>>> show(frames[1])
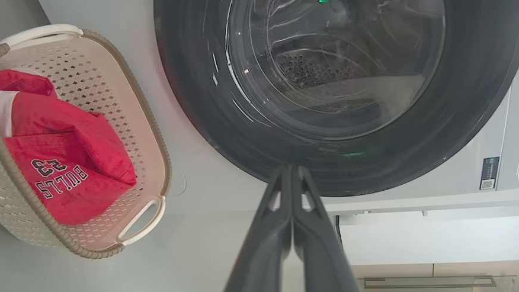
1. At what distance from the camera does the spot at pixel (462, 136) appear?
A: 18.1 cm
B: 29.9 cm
B: 29.9 cm
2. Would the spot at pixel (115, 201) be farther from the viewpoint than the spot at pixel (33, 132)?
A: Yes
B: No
A: Yes
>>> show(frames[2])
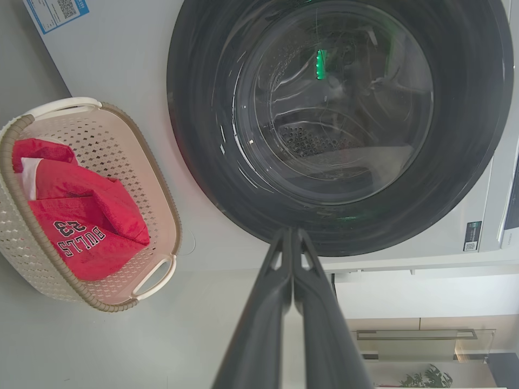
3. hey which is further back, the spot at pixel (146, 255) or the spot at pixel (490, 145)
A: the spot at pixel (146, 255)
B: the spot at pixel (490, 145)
A: the spot at pixel (146, 255)
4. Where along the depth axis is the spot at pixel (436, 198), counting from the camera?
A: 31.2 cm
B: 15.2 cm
A: 31.2 cm
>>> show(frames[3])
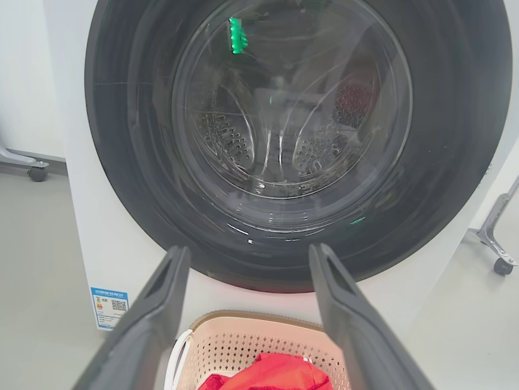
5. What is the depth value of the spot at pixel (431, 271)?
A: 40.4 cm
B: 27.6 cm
A: 40.4 cm
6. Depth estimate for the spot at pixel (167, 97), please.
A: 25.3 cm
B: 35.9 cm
B: 35.9 cm
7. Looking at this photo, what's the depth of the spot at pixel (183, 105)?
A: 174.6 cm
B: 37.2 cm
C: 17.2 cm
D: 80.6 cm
B: 37.2 cm
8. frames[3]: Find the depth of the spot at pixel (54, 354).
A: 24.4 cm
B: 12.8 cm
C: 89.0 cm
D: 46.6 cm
D: 46.6 cm
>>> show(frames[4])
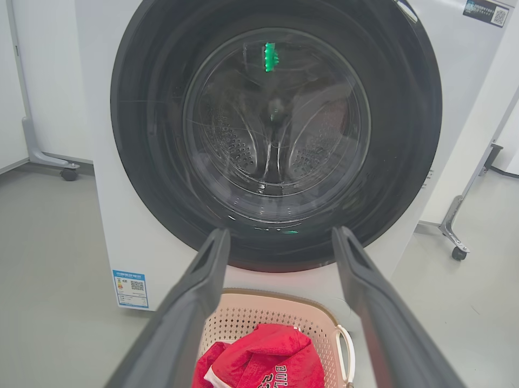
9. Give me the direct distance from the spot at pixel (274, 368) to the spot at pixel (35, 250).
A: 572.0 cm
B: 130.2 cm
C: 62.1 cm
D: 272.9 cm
C: 62.1 cm
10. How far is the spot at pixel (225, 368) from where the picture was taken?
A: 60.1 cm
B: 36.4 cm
B: 36.4 cm
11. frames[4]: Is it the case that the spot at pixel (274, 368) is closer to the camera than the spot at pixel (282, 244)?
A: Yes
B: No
A: Yes
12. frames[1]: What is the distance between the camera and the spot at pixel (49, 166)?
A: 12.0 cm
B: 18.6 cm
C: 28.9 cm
C: 28.9 cm
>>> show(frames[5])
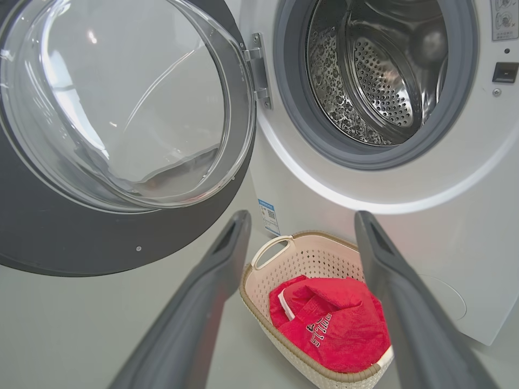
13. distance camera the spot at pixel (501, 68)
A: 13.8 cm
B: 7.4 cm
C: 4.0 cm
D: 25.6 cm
D: 25.6 cm
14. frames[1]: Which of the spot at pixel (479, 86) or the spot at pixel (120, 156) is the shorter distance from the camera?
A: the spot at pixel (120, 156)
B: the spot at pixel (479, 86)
B: the spot at pixel (479, 86)
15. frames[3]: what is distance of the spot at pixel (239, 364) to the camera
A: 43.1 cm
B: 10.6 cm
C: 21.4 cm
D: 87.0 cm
A: 43.1 cm
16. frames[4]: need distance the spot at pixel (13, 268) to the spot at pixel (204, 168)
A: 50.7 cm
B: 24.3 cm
A: 50.7 cm
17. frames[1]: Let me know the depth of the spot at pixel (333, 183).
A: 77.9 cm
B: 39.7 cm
B: 39.7 cm
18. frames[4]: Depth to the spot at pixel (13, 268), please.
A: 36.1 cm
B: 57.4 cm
B: 57.4 cm
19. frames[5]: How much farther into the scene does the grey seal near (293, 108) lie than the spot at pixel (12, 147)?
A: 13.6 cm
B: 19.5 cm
B: 19.5 cm
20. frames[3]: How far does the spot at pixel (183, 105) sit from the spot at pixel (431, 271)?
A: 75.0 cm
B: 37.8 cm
B: 37.8 cm
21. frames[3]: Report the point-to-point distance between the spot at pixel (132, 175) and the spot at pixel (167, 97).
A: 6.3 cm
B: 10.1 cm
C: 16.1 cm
B: 10.1 cm
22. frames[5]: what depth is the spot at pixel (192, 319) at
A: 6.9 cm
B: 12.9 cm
A: 6.9 cm
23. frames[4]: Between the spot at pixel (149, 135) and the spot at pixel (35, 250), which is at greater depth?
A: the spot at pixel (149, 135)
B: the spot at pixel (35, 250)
B: the spot at pixel (35, 250)
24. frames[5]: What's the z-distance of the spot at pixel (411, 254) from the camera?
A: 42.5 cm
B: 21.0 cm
A: 42.5 cm
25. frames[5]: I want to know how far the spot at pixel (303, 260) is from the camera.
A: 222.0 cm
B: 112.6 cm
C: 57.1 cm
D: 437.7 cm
C: 57.1 cm
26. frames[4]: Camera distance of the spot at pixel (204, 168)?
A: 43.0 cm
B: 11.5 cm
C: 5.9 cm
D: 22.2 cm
A: 43.0 cm
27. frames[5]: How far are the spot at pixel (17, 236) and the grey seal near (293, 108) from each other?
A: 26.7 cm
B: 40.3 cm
B: 40.3 cm
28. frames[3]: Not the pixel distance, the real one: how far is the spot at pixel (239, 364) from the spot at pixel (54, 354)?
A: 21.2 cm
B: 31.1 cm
B: 31.1 cm
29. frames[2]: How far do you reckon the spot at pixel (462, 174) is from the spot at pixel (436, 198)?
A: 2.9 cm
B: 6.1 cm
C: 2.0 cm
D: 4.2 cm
D: 4.2 cm
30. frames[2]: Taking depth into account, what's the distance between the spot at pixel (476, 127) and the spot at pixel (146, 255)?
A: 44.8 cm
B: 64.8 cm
A: 44.8 cm
